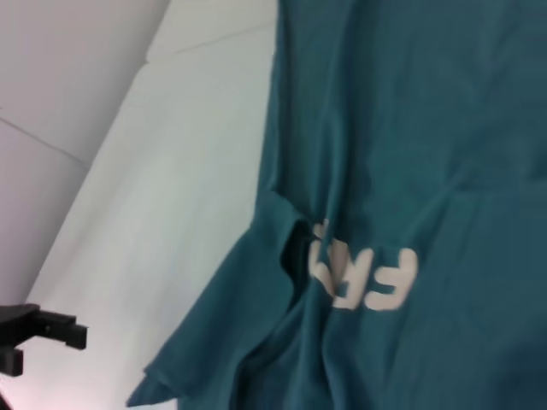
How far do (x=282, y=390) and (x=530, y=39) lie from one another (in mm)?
312

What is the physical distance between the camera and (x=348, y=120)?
1.509ft

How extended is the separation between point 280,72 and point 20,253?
609mm

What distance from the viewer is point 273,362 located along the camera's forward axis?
0.41 metres

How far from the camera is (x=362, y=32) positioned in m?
0.52

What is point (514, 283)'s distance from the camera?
0.996 feet

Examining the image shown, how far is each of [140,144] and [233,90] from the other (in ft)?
0.70

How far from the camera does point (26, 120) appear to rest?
0.90 meters

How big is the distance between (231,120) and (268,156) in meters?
0.12

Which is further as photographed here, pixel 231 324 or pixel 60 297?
pixel 60 297

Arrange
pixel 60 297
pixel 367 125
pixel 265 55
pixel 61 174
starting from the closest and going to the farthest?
pixel 367 125 → pixel 265 55 → pixel 60 297 → pixel 61 174

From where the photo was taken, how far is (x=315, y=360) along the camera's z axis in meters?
0.37

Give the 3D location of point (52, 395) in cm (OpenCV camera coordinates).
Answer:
(-28.5, 23.8, 66.0)

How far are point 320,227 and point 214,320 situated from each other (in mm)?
138

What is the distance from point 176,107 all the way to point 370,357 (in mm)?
533

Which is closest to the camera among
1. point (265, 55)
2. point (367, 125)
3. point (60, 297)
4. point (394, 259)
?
point (394, 259)

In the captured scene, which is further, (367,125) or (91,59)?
(91,59)

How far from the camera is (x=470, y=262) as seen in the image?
1.082 feet

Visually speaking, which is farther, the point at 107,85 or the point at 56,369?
the point at 107,85

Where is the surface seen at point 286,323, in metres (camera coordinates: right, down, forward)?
(0.006, 0.091, 0.403)

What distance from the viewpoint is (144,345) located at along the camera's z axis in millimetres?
565

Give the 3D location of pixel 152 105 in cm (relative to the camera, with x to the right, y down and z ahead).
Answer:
(-20.4, -16.4, 84.1)

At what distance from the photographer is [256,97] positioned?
61.8cm
